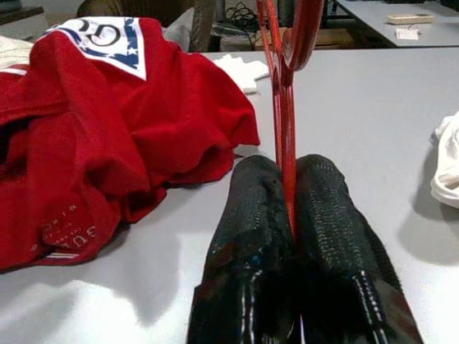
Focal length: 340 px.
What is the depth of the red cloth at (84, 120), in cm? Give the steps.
True size ≈ 18.1 cm
Opposite edges: (36, 42), (143, 215)
Apparent size = √((143 - 36)² + (215 - 42)²) = 203 px
Depth = focal length · true size / apparent size = 340 · 18.1 / 203 = 30.3 cm
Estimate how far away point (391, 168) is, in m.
0.351
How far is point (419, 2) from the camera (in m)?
1.184
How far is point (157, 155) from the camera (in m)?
0.286
